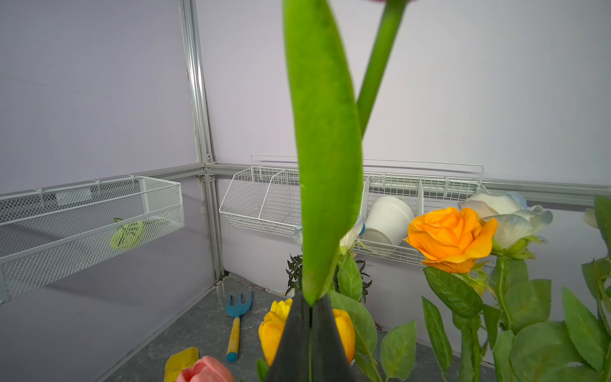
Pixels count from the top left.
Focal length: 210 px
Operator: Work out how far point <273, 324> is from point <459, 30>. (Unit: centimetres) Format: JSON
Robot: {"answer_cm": 54.0}
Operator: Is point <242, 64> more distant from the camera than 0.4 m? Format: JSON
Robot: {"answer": true}
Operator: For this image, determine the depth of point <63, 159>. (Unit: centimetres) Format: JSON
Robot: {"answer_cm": 43.1}
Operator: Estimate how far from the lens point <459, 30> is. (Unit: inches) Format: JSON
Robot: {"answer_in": 15.7}
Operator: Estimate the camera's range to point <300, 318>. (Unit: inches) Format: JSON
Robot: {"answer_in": 3.0}
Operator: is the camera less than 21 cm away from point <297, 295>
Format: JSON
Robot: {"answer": true}
